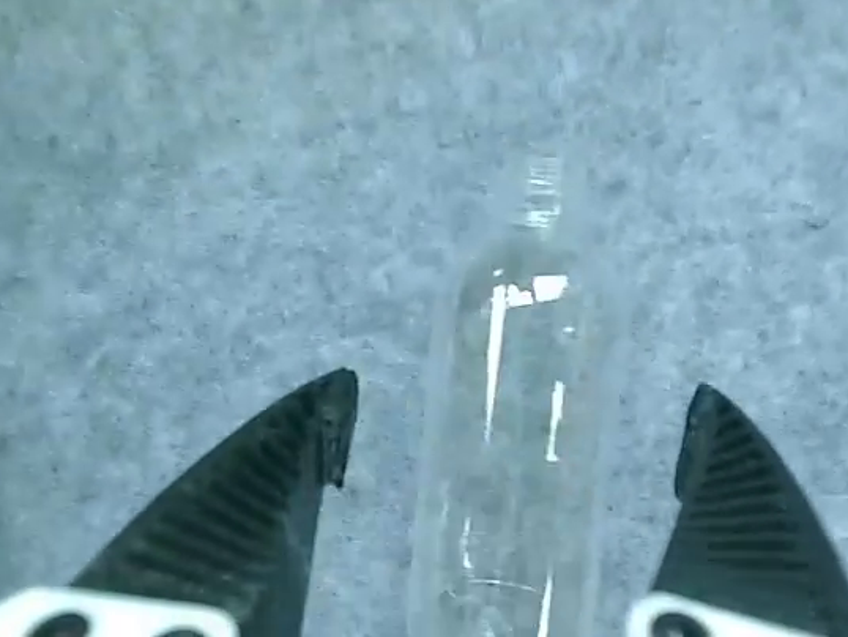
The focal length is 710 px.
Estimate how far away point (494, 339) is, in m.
0.175
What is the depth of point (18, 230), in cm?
17.1
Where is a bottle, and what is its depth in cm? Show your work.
Pixel: (505, 546)
Endpoints: (428, 392), (605, 406)
Span in pixels = sqrt((605 - 428)^2 + (406 - 392)^2) = 178 px
Physical span ≈ 4.4 cm
Distance = focal length * physical span / span in pixels = 710 * 4.4 / 178 = 17.6 cm
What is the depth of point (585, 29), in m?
0.166
